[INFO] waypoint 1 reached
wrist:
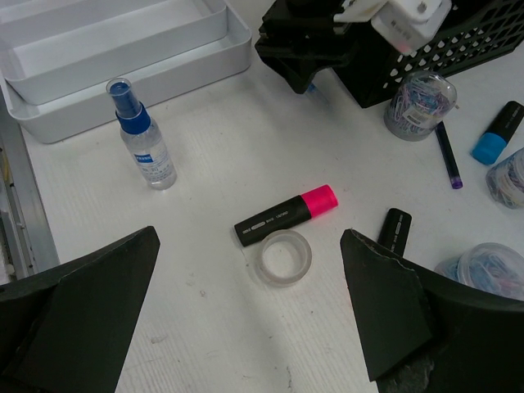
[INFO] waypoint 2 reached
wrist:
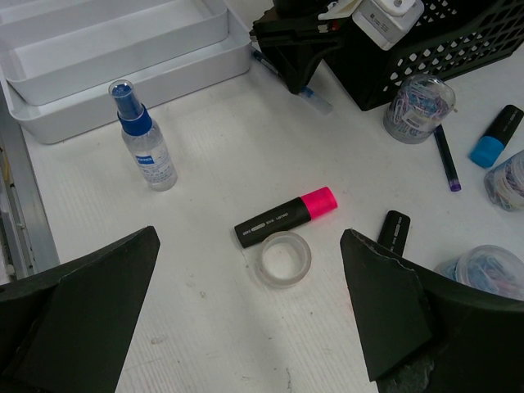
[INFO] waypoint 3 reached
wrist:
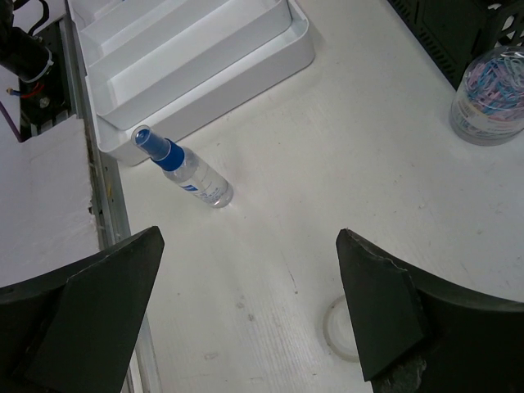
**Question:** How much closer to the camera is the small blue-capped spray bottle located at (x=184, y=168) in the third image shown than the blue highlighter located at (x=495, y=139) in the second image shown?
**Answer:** 10.4 centimeters

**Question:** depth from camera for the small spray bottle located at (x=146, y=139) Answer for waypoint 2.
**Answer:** 25.8 centimeters

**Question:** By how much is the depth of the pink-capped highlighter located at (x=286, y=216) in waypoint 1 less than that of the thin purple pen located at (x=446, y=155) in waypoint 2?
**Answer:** 5.5 centimeters

